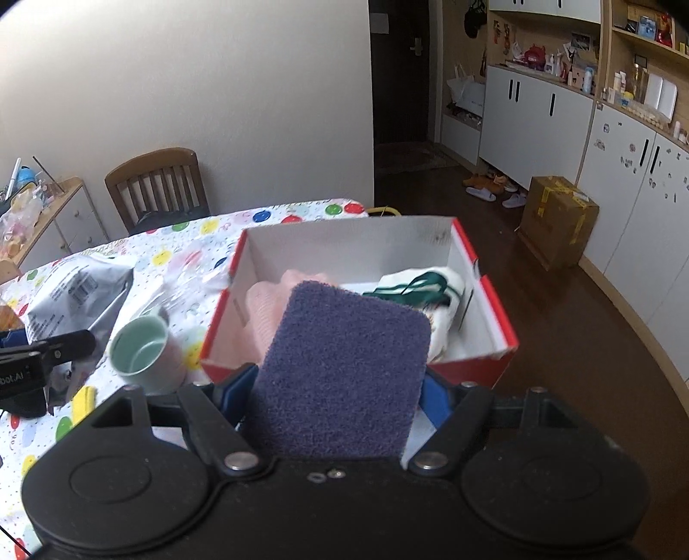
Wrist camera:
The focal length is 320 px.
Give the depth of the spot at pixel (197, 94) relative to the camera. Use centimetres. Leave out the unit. 93.5
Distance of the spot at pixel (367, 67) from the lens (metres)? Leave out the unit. 1.022
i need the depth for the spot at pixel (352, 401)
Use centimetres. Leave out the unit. 11.6
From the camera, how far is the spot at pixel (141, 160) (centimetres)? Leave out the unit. 100.0
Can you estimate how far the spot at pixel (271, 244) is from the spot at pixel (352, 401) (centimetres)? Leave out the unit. 32.5
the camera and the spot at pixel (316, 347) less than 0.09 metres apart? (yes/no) No
